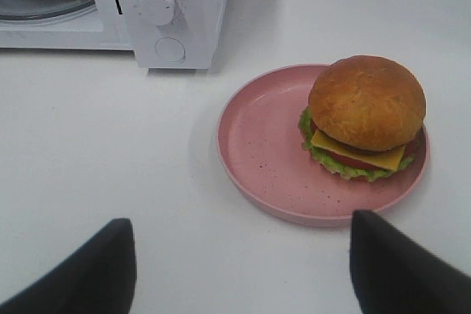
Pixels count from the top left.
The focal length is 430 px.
The Euclidean distance from the gripper fingertips to the pink speckled plate at x=262, y=149 is 13.4 inches.
The burger at x=364, y=114 is located 11.0 inches from the end effector's fingertips.
